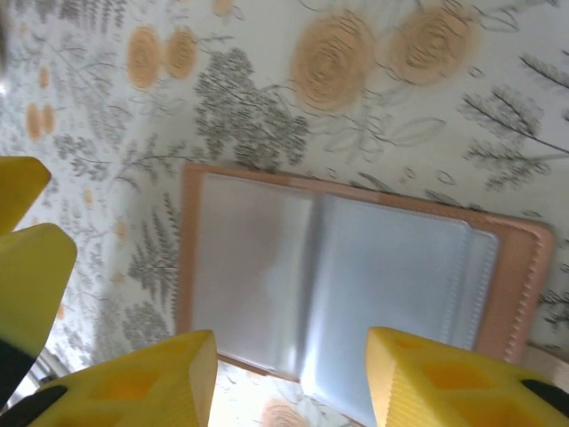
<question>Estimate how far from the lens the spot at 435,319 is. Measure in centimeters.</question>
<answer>Looks like 13.6 centimeters.</answer>
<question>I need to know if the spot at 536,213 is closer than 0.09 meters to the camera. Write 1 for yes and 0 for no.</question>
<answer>0</answer>
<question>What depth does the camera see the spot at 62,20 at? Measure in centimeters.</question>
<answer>Approximately 29.8 centimeters.</answer>
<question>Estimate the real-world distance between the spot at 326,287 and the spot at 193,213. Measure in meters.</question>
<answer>Approximately 0.099 meters.</answer>
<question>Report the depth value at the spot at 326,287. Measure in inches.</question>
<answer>6.5 inches from the camera.</answer>
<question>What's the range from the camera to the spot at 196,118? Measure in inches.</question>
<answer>8.2 inches.</answer>
